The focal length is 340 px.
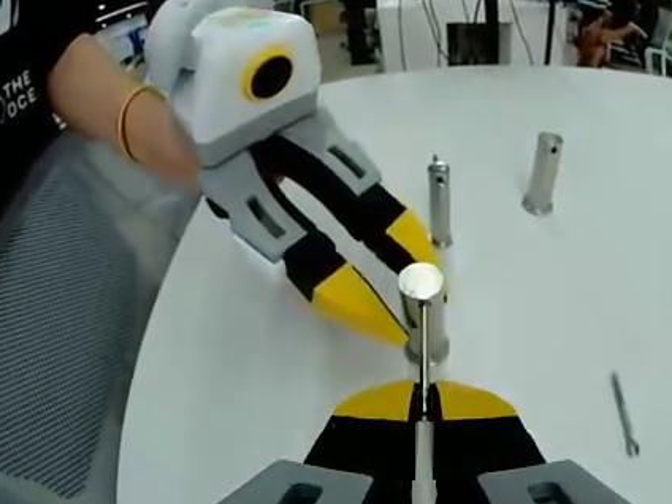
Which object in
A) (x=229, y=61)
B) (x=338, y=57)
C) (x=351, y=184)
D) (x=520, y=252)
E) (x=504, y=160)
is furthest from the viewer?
(x=338, y=57)

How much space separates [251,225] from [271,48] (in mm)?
79

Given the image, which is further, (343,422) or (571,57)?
(571,57)

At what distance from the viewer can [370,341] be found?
19.4cm

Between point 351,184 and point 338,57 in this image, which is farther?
point 338,57

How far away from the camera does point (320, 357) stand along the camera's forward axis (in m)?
0.194

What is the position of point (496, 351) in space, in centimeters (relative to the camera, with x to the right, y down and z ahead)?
(8.8, 5.7, 16.7)

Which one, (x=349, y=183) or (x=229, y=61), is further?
(x=349, y=183)

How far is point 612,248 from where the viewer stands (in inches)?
7.36

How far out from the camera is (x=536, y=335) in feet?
0.544

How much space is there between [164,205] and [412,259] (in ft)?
1.012

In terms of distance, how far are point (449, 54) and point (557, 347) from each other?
2.308 meters

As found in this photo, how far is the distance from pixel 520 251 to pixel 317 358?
155 millimetres

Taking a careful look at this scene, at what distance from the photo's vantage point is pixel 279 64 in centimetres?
13.1

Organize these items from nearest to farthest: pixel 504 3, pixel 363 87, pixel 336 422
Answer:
pixel 336 422 < pixel 363 87 < pixel 504 3

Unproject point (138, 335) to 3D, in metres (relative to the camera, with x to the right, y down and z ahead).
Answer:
(-0.202, 0.083, 0.288)

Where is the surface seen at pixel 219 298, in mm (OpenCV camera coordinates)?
(-90, 36, 245)

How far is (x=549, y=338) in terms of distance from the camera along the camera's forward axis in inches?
6.36

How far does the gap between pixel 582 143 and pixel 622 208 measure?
0.116 m

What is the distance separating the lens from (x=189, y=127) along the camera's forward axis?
0.140 m

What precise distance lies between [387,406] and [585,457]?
0.121 metres

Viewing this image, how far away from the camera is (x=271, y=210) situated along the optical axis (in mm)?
157

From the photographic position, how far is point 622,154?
0.256 meters
